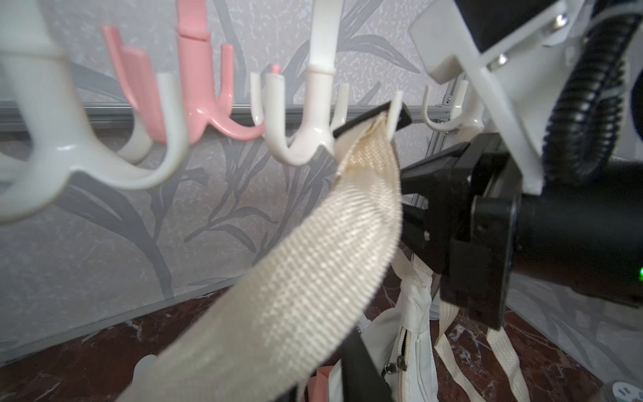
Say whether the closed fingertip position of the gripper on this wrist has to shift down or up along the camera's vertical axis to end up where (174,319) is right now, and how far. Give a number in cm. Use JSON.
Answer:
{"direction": "down", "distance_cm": 18.8}

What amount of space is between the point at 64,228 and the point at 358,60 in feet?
2.09

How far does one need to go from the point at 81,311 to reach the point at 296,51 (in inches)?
25.66

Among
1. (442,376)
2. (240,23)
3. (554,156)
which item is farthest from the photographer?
(442,376)

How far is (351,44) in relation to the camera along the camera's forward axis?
0.48m

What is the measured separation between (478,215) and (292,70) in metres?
0.46

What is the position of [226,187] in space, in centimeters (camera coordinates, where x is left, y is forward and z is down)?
(20.5, 49.4, -2.5)

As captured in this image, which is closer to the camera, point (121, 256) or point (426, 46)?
point (426, 46)

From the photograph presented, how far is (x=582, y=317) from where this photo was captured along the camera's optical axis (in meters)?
0.52

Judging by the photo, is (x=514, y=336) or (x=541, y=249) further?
(x=514, y=336)

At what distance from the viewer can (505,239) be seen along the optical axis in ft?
0.29

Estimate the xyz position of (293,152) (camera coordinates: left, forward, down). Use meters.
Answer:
(0.013, 0.109, -0.022)

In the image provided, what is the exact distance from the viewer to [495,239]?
0.09 m

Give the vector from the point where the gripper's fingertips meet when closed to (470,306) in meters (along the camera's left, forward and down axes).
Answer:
(-0.073, 0.014, -0.002)

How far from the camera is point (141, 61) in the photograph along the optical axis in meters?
0.06

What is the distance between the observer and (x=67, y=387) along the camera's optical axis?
372mm

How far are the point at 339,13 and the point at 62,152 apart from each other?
0.11 m

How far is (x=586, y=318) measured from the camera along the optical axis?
51.5cm

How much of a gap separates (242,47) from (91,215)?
38.4 centimetres

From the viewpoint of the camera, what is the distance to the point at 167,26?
33.8cm

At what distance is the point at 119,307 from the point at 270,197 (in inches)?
15.40

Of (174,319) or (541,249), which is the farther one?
(174,319)

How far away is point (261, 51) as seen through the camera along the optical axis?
1.352 ft

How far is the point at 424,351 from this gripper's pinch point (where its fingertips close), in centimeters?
20.0

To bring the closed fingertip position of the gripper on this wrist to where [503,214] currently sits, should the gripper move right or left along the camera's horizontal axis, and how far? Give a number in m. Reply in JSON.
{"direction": "right", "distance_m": 0.068}

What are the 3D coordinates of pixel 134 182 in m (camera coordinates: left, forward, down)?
(0.064, 0.078, -0.006)

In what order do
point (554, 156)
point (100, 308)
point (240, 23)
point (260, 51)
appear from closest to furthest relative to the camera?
point (554, 156)
point (240, 23)
point (260, 51)
point (100, 308)
